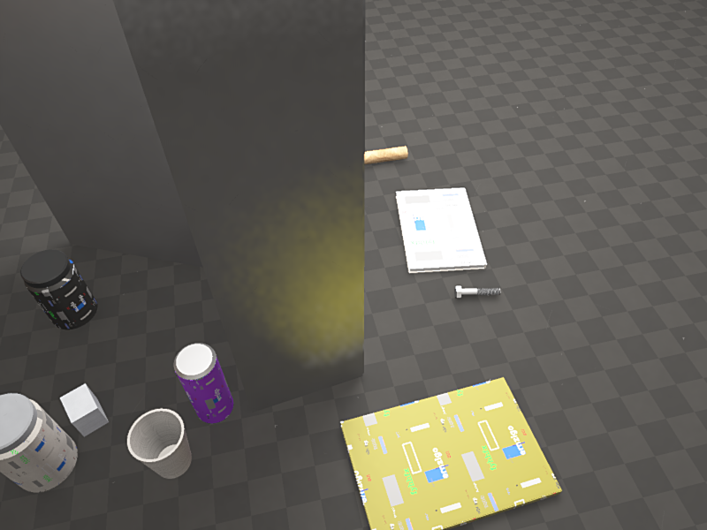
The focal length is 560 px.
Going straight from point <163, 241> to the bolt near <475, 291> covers 52.6 cm.
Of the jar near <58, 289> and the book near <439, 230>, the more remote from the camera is the book.
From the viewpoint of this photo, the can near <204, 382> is 70.3 cm away.
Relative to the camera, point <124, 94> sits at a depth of 72.1 cm.
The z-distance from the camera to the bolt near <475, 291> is 91.8 cm.
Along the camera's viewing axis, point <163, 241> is 94.3 cm out.
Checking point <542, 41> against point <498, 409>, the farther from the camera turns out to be point <542, 41>.
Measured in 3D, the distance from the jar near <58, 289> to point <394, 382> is 51.3 cm.
